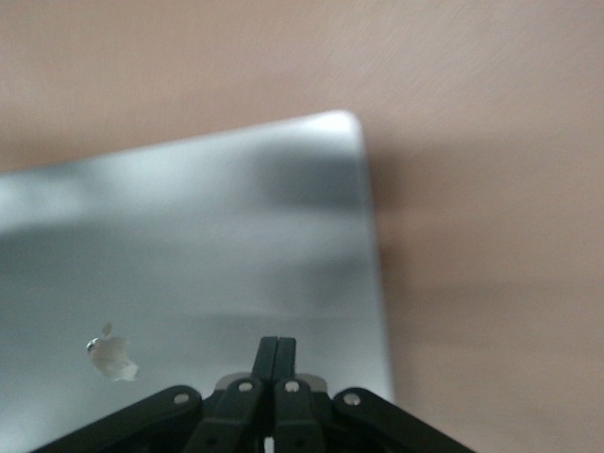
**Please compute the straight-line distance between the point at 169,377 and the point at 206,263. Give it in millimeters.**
I get 79 mm.

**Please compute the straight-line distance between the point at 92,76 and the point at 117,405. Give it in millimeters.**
I get 190 mm.

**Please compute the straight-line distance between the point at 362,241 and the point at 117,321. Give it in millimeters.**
I get 145 mm.

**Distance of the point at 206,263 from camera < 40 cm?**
yes

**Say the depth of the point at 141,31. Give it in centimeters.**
The point at 141,31 sits about 16.2 cm away.

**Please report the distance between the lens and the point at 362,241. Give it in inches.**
Somewhere near 6.5 in.

